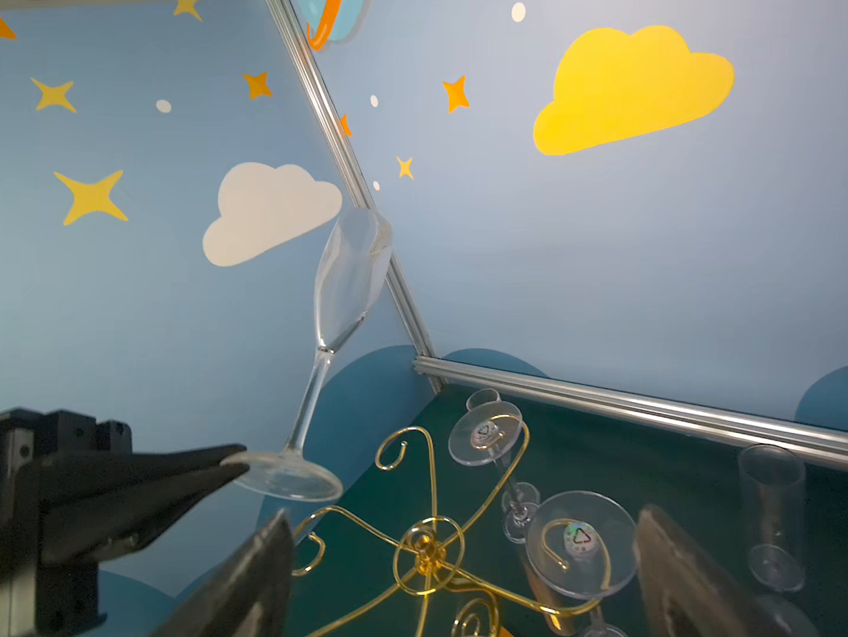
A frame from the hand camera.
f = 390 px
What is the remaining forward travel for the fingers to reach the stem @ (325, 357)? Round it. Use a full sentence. In the gripper's forward direction, the gap from the tips to the stem @ (325, 357) measures 18 cm.
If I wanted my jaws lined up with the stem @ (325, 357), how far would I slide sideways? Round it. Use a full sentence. Measured left/right from the fingertips, the stem @ (325, 357) sits 9 cm left.
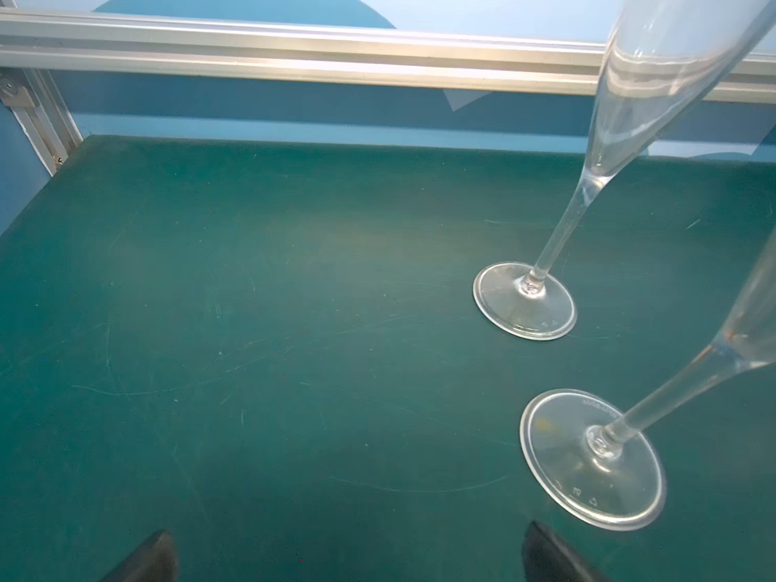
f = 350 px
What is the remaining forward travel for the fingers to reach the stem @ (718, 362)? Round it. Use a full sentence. In the gripper's forward direction, the gap from the tips to the stem @ (718, 362) measures 4 cm.
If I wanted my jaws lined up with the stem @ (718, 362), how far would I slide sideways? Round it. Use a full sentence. Measured left/right from the fingertips, the stem @ (718, 362) sits 13 cm right.
